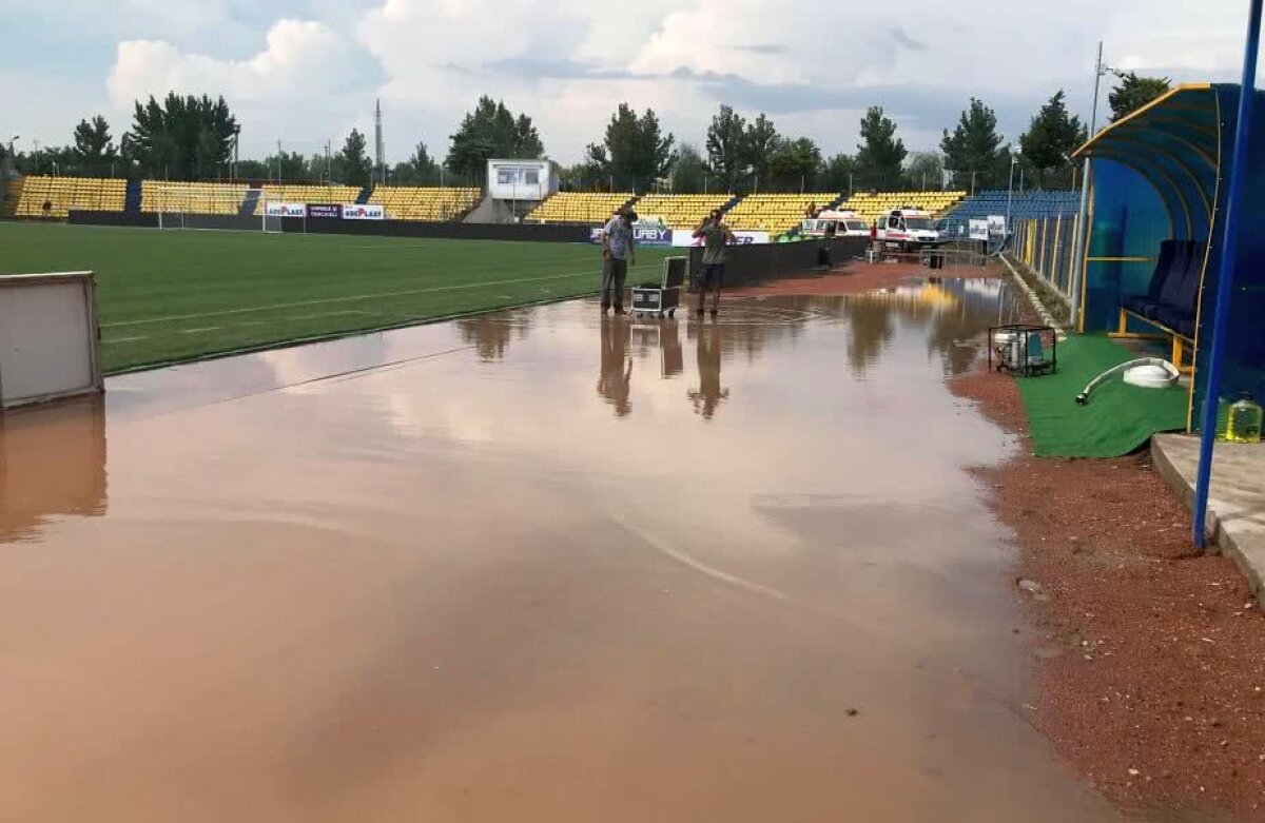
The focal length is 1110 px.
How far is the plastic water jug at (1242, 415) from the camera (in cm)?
864.8
